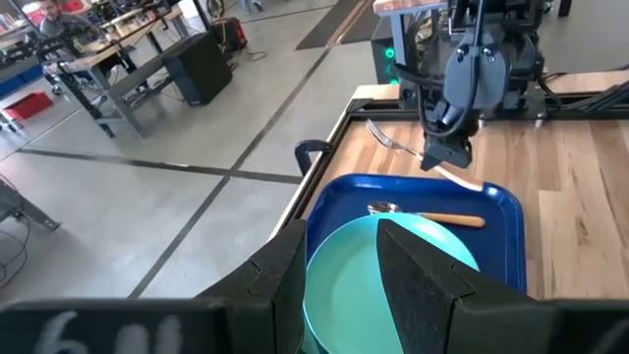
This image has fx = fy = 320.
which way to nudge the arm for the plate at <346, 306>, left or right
right
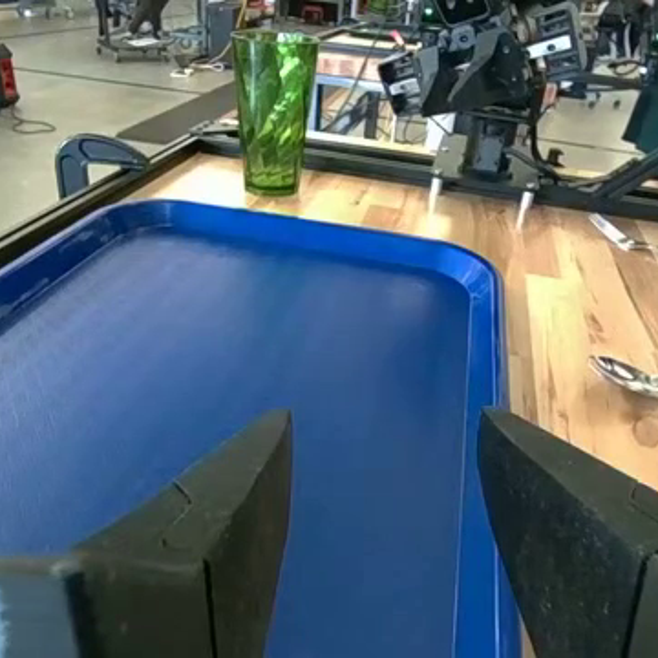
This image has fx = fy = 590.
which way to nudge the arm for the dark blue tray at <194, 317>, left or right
left
